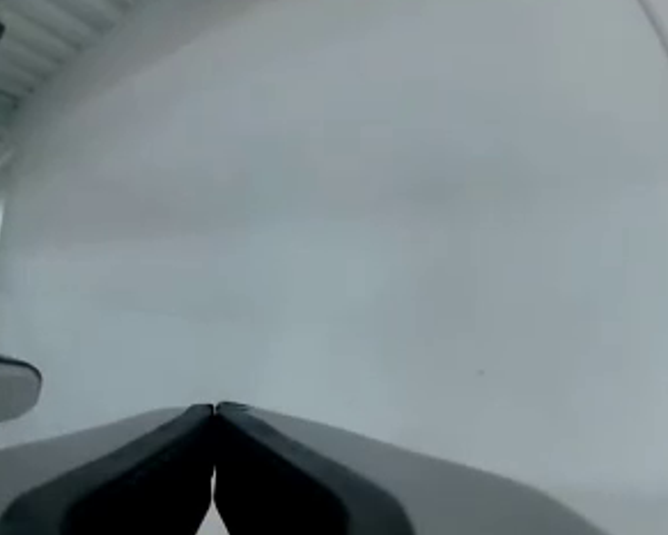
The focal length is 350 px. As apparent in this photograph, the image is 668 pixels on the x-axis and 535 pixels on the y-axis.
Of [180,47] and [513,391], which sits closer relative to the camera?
[513,391]

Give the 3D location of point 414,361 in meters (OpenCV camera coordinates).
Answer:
(0.167, 0.191, 0.734)

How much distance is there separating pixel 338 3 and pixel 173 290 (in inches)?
41.45

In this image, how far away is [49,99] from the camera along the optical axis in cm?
166.3

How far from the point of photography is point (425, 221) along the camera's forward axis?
77.2 centimetres

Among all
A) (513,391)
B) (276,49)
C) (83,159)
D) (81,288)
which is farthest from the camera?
(83,159)

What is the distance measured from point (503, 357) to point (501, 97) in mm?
546

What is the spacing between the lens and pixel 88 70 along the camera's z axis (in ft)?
4.933

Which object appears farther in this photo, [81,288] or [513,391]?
[81,288]

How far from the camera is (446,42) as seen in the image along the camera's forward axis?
2.624 feet

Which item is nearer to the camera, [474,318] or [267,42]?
[474,318]

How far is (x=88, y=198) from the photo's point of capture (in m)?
1.255

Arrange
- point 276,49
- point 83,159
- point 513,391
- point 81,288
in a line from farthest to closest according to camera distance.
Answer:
1. point 83,159
2. point 81,288
3. point 276,49
4. point 513,391

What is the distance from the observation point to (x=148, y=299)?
1026 mm

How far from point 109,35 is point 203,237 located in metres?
1.665

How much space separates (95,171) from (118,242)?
0.459 metres

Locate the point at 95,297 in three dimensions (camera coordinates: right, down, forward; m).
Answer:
(-0.902, 0.141, 1.128)

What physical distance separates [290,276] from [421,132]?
0.466m

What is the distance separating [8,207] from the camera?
1619mm

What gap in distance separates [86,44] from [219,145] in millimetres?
1744

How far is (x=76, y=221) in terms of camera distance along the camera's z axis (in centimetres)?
125.9

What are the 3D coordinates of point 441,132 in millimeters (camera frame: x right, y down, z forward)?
(258, -301, 783)

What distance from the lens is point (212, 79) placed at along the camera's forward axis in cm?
107.7
